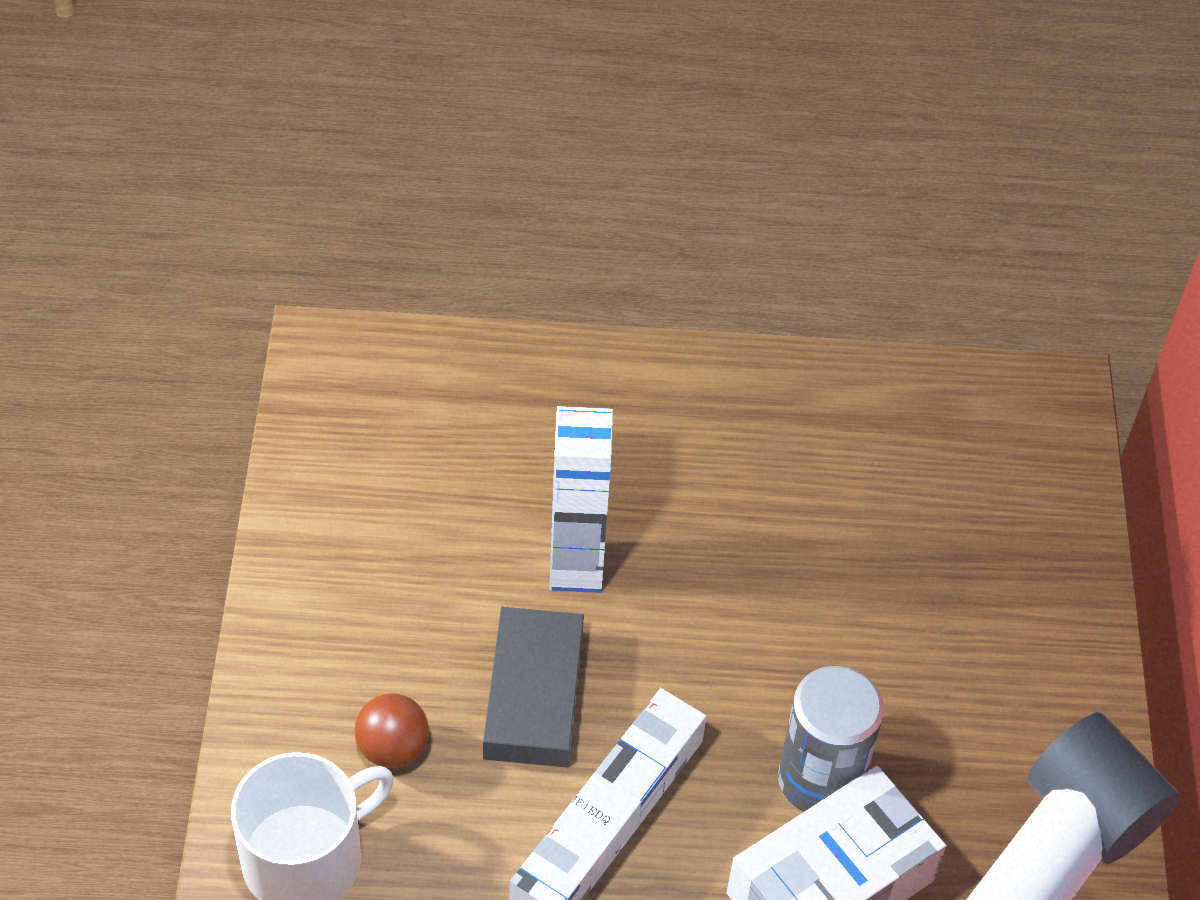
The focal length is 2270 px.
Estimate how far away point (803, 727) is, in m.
1.647
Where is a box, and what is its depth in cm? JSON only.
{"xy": [843, 849], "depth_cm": 165.2}
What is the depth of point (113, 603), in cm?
279.0
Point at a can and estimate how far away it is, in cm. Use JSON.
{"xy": [829, 734], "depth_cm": 163.8}
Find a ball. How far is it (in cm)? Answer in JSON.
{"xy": [391, 730], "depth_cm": 170.4}
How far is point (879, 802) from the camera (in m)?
1.676
